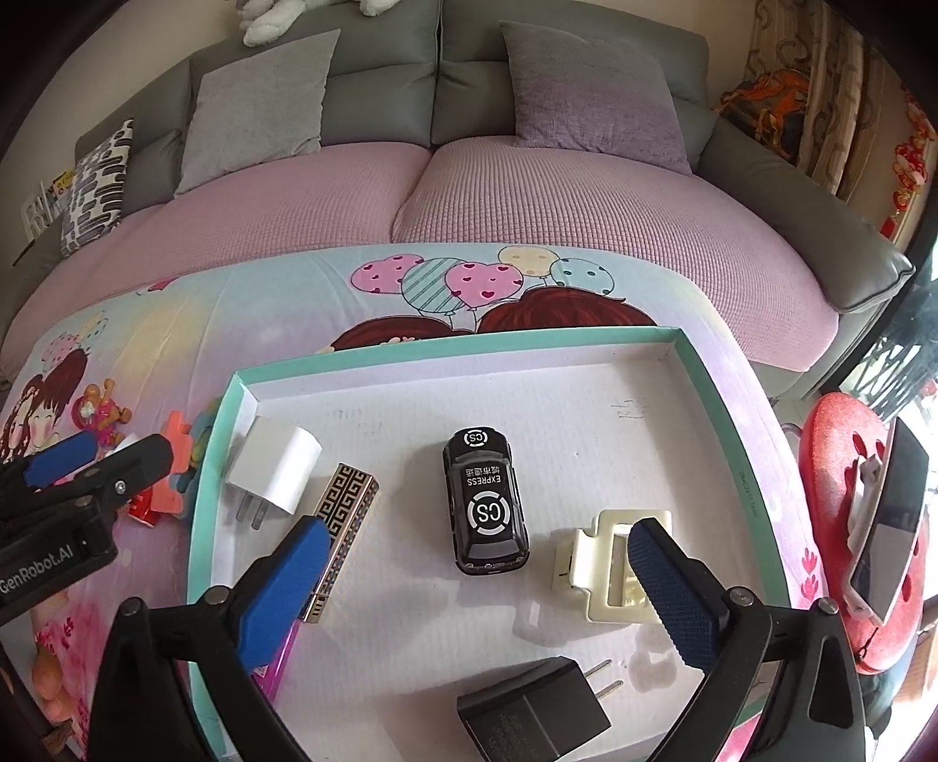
For the black toy car, the width is 0.030 m.
Measured in 3D, the distance from the white plug at (276,469) to the green box at (206,499) is 0.050 m.
